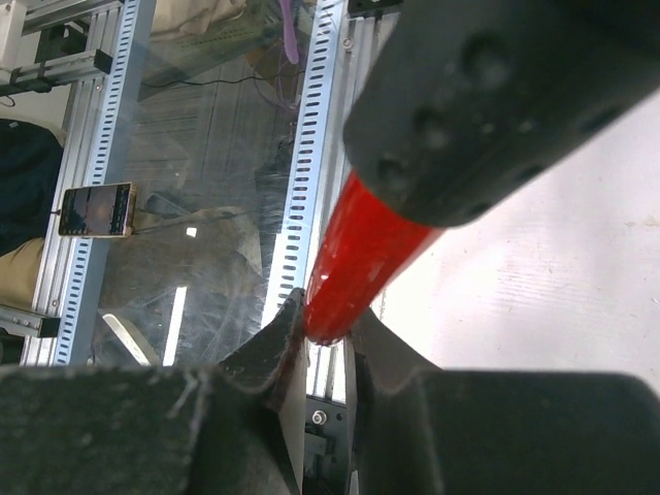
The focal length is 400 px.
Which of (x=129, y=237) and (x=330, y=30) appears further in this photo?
(x=129, y=237)

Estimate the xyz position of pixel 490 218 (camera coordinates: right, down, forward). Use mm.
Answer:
(139, -28, 349)

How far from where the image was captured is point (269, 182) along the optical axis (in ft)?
1.522

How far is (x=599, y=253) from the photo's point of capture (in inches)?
12.21

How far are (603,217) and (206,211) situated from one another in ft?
1.365

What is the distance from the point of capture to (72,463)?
30mm

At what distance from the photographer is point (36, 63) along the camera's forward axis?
699 millimetres

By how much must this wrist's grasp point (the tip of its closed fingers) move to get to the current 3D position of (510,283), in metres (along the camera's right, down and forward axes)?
(0.152, 0.010, 0.186)

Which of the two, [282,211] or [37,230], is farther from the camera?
[37,230]

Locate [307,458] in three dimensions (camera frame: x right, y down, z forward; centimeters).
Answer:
(-2.3, 20.1, 38.6)

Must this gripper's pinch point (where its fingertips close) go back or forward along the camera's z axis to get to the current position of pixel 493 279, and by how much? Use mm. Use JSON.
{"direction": "forward", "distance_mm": 192}

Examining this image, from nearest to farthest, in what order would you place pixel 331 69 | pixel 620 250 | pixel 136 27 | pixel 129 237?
1. pixel 620 250
2. pixel 331 69
3. pixel 129 237
4. pixel 136 27

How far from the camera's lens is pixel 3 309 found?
0.634m

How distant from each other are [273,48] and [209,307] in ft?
1.073

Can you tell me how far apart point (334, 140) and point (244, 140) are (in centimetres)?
12.5

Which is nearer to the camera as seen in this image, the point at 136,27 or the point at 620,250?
the point at 620,250

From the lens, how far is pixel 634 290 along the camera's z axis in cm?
29.7

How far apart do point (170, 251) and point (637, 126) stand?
1.654 feet

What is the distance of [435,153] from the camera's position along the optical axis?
1.59 inches

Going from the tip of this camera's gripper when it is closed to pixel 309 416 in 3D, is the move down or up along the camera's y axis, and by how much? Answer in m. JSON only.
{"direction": "down", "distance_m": 0.145}

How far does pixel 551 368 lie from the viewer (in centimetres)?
31.4

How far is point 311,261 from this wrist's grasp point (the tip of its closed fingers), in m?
0.274

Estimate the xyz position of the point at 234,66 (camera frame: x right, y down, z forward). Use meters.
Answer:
(-0.127, -0.240, 0.522)

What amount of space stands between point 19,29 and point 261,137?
58.2 centimetres

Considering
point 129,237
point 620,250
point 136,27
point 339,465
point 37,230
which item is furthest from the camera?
point 37,230

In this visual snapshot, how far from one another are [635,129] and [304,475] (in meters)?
0.405

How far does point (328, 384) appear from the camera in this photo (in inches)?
15.63
